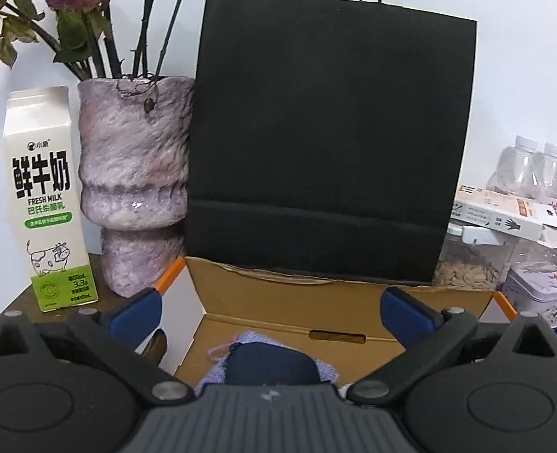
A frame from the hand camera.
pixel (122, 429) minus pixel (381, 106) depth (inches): -9
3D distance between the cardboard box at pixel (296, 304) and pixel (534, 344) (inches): 10
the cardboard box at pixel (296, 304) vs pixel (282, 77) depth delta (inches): 2
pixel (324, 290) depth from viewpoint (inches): 13
